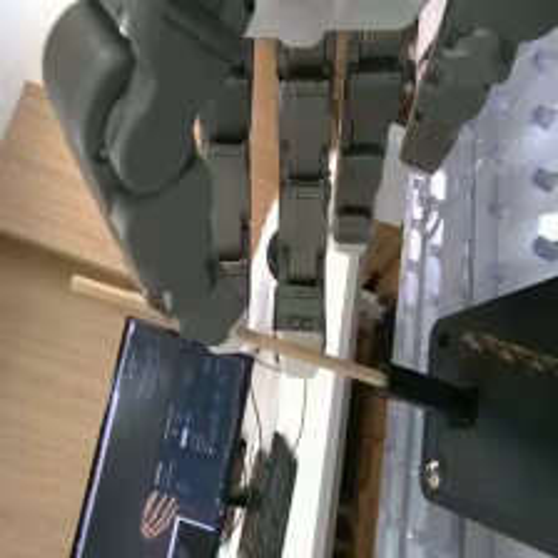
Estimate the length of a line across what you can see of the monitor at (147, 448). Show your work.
Actual size ≈ 32.0 cm
Opposite edges: (101, 437), (232, 468)
Size in pixels = sqrt((232 - 101)^2 + (468 - 437)^2) = 135 px
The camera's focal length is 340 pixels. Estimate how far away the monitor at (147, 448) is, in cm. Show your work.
Depth = focal length * actual size / size in pixels = 340 * 32.0 / 135 = 80.6 cm
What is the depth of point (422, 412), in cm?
21.0
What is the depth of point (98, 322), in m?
2.452
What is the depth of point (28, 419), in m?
2.253
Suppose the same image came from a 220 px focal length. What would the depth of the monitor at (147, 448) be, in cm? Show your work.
Depth = focal length * actual size / size in pixels = 220 * 32.0 / 135 = 52.1 cm
